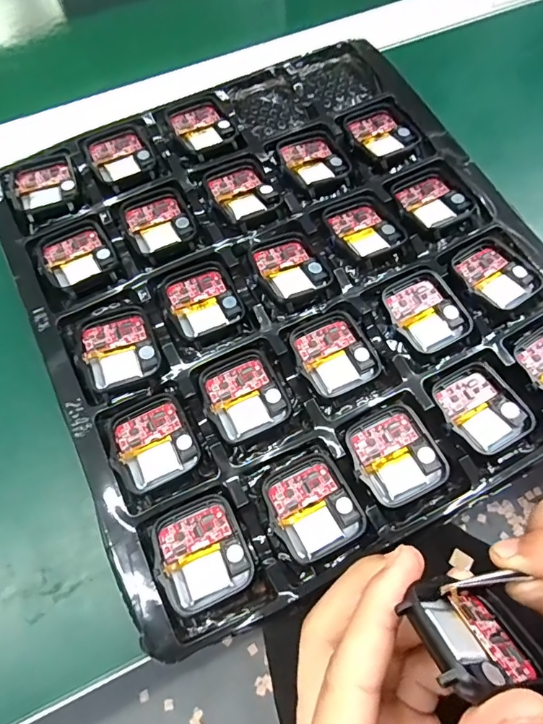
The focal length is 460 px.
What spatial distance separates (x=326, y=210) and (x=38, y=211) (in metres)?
0.164

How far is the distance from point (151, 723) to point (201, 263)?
0.858m

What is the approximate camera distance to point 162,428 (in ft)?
0.726

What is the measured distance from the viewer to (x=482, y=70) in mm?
341

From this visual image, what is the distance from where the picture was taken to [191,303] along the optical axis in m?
0.243

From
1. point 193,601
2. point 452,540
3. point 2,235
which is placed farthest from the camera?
point 452,540

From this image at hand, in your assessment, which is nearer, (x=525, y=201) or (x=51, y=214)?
(x=51, y=214)

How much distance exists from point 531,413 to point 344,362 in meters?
0.091

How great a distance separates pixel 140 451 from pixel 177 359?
4.8 centimetres

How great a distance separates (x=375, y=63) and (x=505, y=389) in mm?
226

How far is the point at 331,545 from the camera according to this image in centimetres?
19.9

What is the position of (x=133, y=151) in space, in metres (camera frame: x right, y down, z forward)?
(-0.085, -0.130, 0.282)

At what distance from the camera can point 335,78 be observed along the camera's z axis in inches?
12.01

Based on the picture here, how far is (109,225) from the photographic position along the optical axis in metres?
0.259

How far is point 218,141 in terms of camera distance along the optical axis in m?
0.282

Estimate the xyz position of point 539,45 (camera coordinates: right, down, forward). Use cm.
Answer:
(20.2, -23.8, 34.4)

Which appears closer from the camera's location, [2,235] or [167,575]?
[167,575]

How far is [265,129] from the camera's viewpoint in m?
0.289

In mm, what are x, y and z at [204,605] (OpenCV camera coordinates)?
(-28, 101, 191)

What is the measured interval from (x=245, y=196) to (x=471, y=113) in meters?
0.193

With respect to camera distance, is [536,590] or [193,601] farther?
[193,601]

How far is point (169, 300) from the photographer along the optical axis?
0.241 m

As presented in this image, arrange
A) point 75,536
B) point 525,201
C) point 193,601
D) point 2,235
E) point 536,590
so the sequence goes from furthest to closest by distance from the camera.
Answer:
point 525,201 > point 2,235 > point 75,536 > point 193,601 > point 536,590
